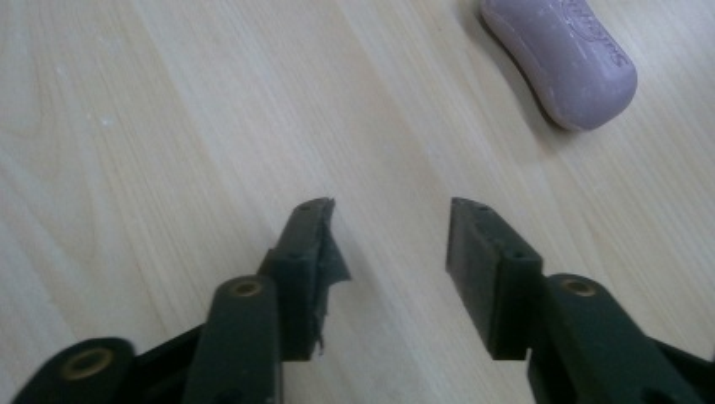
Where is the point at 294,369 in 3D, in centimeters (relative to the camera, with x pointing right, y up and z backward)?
(-2.2, -5.8, -12.6)

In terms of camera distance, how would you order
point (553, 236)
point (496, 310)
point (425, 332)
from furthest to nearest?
point (553, 236)
point (425, 332)
point (496, 310)

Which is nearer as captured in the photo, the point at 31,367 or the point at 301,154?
the point at 31,367

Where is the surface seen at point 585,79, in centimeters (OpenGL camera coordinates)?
(10.6, 5.7, -16.9)

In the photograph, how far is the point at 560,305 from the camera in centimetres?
6.3

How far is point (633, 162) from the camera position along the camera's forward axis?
208 millimetres

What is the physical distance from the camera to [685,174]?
220 mm

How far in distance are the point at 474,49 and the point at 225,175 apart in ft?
0.464

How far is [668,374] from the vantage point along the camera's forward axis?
0.050 m

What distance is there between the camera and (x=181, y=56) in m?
0.141

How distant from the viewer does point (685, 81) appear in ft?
0.802

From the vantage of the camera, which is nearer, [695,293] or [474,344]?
[474,344]

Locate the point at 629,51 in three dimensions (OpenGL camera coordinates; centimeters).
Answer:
(17.5, 9.7, -23.4)

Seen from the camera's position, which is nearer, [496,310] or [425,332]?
[496,310]

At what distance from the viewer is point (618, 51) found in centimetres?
17.0

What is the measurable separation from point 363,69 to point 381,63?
1.1 cm

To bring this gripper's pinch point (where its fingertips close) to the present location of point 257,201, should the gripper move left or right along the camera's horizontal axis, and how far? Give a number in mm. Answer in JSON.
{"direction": "left", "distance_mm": 46}

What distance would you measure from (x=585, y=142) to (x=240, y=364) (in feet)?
0.698

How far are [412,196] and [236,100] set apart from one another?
8.1cm

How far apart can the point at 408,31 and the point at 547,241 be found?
0.122m

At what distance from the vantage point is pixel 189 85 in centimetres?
13.9

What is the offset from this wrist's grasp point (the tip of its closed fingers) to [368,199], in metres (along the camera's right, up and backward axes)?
(-0.004, 0.007, -0.038)

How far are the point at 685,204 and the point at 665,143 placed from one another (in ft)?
0.125

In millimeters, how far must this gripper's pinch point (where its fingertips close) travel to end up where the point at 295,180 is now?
47

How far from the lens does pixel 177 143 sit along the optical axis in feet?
0.434

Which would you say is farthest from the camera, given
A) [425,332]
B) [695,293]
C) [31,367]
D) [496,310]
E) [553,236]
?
[695,293]

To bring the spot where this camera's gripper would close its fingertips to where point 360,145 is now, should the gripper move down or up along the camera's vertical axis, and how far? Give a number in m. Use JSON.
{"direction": "up", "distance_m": 0.030}
